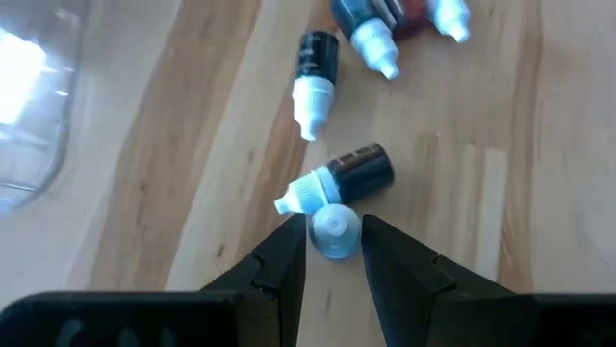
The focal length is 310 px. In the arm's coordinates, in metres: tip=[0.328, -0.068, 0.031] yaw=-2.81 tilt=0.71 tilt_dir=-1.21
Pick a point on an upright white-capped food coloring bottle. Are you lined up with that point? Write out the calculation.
Upright white-capped food coloring bottle: pixel (335, 231)
Where the gripper would land, going straight down: (339, 230)
Offset right in the image ≈ -0.001 m
Offset up in the image ≈ -0.001 m
Image right, in the arm's axes = (cos(yaw), sin(yaw)) = (cos(-2.81), sin(-2.81)) = (-0.946, -0.326)
Image up, in the arm's axes = (-sin(yaw), cos(yaw)) = (0.326, -0.946)
Move = offset right * image right + offset up * image up = -0.001 * (-0.946, -0.326) + (-0.001) * (0.326, -0.946) = (0.001, 0.001) m
New position = tip + move = (0.328, -0.068) + (0.001, 0.001) = (0.329, -0.067) m
Distance to move = sqrt(0.001^2 + 0.001^2) = 0.001 m
Lined up (within 0.02 m)? 0.001 < 0.02, so yes
